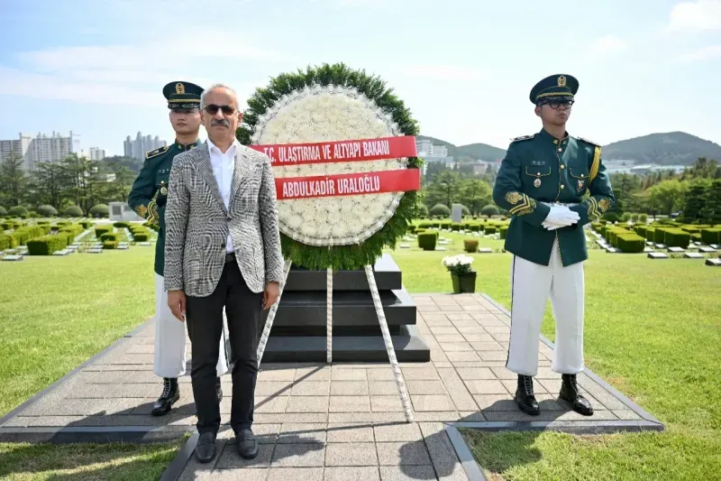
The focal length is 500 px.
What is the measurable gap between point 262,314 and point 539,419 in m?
2.92

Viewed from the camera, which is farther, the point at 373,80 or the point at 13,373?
the point at 13,373

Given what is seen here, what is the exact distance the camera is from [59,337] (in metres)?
6.05

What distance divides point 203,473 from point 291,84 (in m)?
2.74

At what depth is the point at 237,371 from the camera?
3121mm

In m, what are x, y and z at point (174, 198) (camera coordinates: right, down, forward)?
(-1.10, -0.24, 2.95)

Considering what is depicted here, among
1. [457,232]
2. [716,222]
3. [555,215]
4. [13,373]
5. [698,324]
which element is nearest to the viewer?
[555,215]

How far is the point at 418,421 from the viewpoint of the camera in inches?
143

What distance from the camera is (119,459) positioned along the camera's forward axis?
3.15 metres

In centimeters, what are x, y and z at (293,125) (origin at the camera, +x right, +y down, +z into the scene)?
(-50, -85, 370)

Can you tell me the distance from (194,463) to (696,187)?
47.8 metres

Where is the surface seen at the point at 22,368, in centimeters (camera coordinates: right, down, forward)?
(-332, 126, 491)

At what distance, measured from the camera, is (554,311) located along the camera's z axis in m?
3.91

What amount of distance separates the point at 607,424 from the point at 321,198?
2.62 meters

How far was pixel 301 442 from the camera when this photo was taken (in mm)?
3314

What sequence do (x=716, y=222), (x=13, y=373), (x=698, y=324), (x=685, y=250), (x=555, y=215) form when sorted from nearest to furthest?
(x=555, y=215), (x=13, y=373), (x=698, y=324), (x=685, y=250), (x=716, y=222)

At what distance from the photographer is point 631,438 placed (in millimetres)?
3396

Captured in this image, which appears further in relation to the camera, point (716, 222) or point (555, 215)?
point (716, 222)

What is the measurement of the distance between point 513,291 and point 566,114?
1.41 meters

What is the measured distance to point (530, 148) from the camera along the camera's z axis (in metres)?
3.82

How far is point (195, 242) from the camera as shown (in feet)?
9.56

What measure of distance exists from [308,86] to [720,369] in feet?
15.4

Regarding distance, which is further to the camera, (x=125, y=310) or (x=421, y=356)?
(x=125, y=310)
